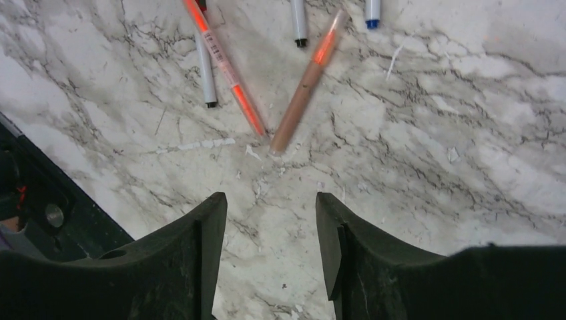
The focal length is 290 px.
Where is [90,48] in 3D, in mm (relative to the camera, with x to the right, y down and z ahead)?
(-197, -115, 290)

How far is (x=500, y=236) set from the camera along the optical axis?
206 mm

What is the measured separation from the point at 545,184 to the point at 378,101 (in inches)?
4.87

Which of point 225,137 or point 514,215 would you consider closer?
point 514,215

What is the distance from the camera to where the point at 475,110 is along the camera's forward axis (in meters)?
0.196

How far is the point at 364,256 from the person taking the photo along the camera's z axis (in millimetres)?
70

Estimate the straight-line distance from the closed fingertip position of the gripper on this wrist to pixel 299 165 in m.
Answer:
0.098

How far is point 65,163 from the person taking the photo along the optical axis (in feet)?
1.099

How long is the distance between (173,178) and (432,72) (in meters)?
0.244

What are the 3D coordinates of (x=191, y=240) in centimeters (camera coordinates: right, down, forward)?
(-3.0, 2.5, 9.1)

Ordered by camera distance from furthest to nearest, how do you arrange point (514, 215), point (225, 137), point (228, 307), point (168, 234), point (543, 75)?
point (228, 307) → point (225, 137) → point (514, 215) → point (543, 75) → point (168, 234)

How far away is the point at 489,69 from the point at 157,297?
0.225m

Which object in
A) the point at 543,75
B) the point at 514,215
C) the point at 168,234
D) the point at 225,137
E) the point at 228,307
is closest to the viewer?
the point at 168,234

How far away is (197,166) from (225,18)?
5.27 inches

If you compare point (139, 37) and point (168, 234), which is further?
point (139, 37)

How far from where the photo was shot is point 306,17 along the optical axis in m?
0.219

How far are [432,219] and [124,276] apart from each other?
219 mm

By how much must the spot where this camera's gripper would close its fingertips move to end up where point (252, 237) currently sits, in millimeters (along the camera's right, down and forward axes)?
(-24, 52, 124)

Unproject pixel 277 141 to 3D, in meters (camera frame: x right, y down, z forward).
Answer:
(-0.006, -0.016, 0.235)

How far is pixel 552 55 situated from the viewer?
6.99 inches

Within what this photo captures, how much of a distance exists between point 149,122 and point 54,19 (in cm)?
15.2

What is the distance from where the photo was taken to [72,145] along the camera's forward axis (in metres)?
0.325

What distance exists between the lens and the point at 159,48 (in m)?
0.265

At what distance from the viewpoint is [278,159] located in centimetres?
24.9

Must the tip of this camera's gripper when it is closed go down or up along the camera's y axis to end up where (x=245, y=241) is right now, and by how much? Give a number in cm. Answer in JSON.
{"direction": "down", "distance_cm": 5.7}

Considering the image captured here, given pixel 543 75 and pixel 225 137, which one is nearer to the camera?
pixel 543 75

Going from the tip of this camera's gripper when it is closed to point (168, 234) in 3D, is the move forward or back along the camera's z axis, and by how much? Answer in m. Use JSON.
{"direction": "back", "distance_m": 0.059}
